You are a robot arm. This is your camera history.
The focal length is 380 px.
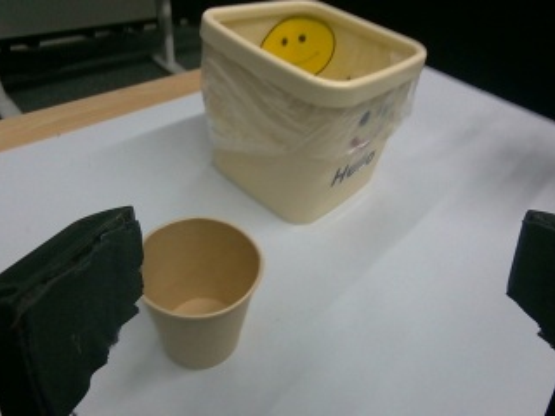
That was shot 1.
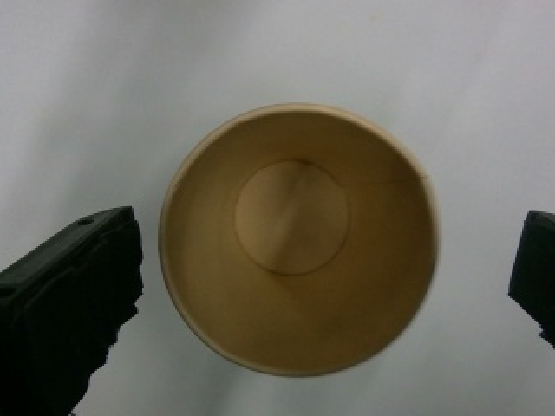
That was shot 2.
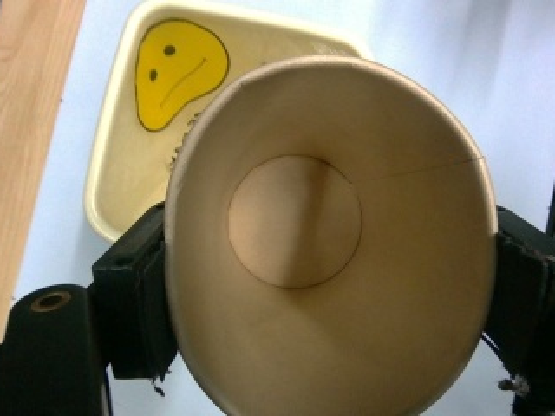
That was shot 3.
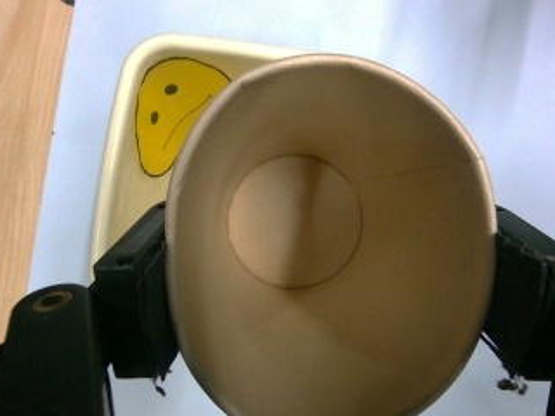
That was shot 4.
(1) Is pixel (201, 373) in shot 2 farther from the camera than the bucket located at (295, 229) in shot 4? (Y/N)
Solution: Y
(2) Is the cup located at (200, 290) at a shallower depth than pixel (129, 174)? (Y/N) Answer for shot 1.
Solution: Y
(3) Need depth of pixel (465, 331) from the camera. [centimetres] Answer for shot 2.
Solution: 18.3 centimetres
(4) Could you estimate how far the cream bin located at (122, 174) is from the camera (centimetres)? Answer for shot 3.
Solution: 25.1 centimetres
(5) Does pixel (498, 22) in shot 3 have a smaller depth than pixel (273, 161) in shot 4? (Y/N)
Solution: N
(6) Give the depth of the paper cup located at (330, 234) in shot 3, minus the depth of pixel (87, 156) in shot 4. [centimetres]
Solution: -20.5 centimetres
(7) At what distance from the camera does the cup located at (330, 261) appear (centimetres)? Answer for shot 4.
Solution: 14.6 centimetres
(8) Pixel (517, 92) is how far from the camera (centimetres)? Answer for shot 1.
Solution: 75.4 centimetres
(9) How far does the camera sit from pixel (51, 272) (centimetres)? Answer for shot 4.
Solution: 35.1 centimetres
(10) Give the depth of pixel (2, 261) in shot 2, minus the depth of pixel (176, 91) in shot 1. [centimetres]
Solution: -38.3 centimetres
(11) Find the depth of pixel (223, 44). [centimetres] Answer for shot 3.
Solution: 25.7 centimetres
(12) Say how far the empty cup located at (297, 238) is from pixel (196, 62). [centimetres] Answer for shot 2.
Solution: 9.4 centimetres
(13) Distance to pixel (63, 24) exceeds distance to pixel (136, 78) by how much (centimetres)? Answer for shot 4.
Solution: 16.1 centimetres
